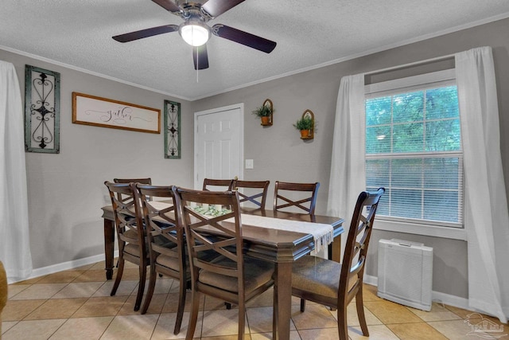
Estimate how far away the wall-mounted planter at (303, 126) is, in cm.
302.7
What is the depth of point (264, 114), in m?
3.373
